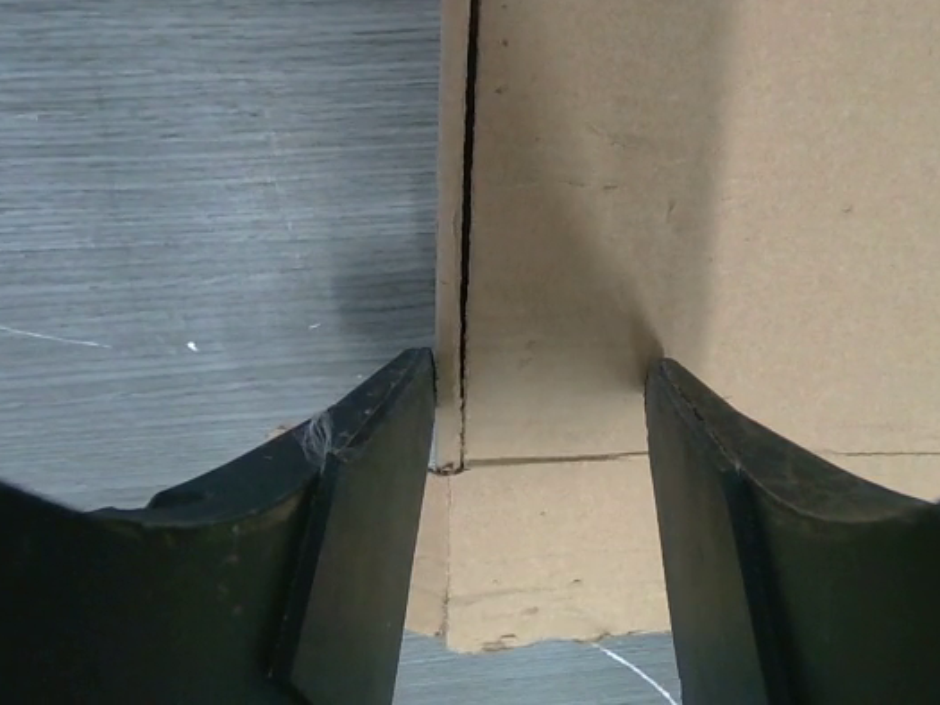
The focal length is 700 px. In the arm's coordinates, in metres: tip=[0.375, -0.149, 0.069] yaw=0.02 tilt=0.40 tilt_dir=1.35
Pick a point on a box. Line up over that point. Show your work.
Box: pixel (779, 101)
Spot straight below the gripper: (526, 314)
Offset right in the image ≈ 0.058 m
Offset up in the image ≈ 0.047 m
Image right, in the arm's axes = (cos(yaw), sin(yaw)) = (cos(0.02), sin(0.02)) = (1.000, 0.020)
Image up, in the arm's axes = (-sin(yaw), cos(yaw)) = (-0.020, 1.000)
Move = offset right × image right + offset up × image up = 0.058 × (1.000, 0.020) + 0.047 × (-0.020, 1.000) = (0.057, 0.048) m
Goal = tip + move = (0.375, -0.149) + (0.057, 0.048) = (0.432, -0.101) m
Length of the move = √(0.057² + 0.048²) = 0.075 m
Lined up to begin with (within 0.02 m)? 0.075 ≥ 0.02, so no
